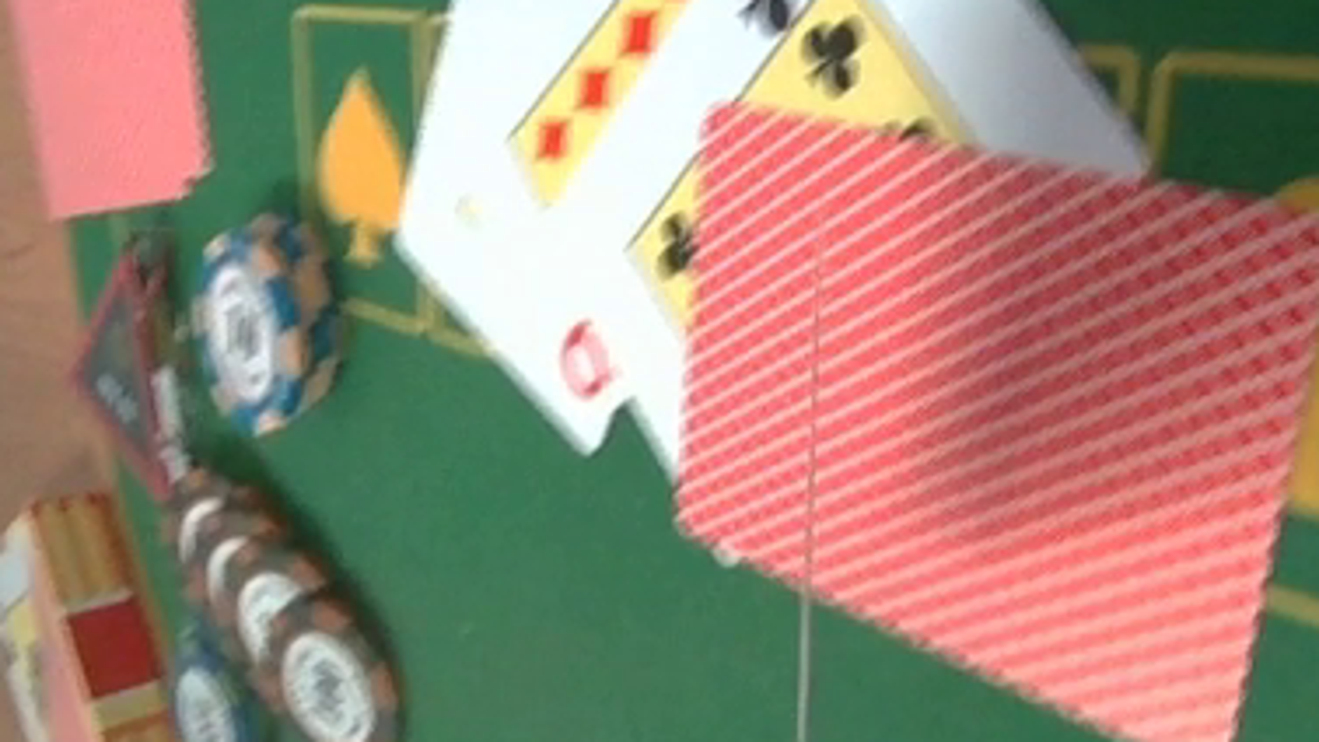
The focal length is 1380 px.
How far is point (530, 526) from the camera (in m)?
0.23
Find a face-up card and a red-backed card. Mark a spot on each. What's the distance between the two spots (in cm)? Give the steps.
Face-up card: at (865, 5), depth ≈ 16.5 cm
Red-backed card: at (1037, 372), depth ≈ 15.7 cm
Gap across the image ≈ 4.8 cm
Depth gap = 16.5 − 15.7 = 0.8 cm
Distance = √(gap across the image² + depth gap²) = √(4.8² + 0.8²) = 4.9 cm
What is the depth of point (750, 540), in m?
0.20
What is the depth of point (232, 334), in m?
0.27
